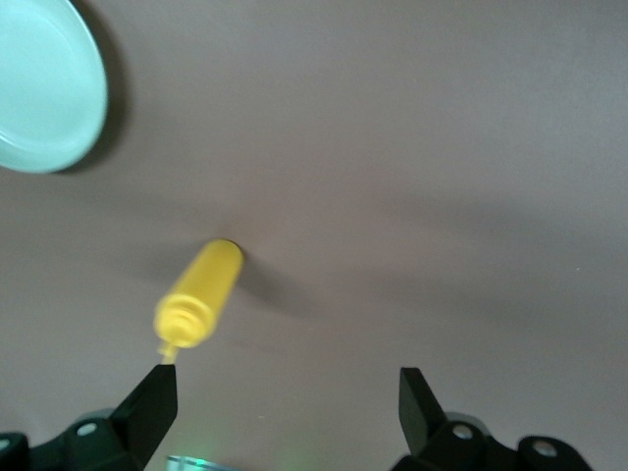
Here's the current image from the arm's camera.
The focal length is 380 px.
Question: Seen from the wrist camera, if the gripper carried a box over to the yellow squeeze bottle at (188, 311), which way would the gripper move, right or left?
Answer: left

Question: On which side of the yellow squeeze bottle at (188, 311), right or left as the camera sees it, should a brace go so it doesn't tip when the gripper pulls it sideways?
Answer: right

